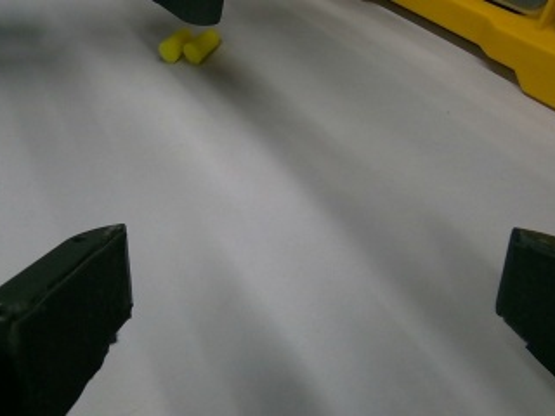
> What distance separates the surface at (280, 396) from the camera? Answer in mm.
~118mm
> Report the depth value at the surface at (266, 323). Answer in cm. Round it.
~13cm
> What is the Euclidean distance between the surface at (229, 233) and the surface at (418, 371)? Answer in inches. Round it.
~3in
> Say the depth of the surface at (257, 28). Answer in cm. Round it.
~24cm
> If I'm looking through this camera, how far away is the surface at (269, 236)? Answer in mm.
~153mm
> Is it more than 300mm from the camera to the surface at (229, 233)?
Nope
